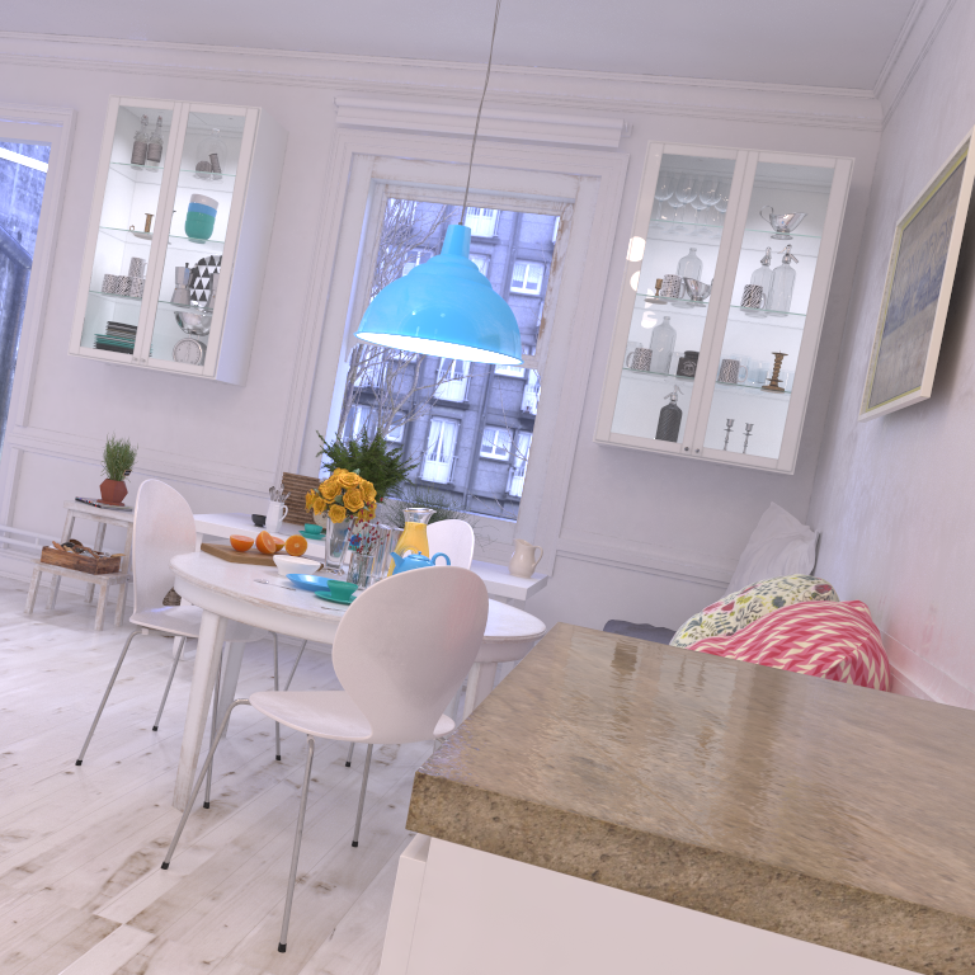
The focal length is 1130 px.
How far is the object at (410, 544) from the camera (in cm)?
355.4
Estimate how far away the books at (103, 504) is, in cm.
552.7
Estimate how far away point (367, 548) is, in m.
3.334
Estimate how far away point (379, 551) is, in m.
3.562
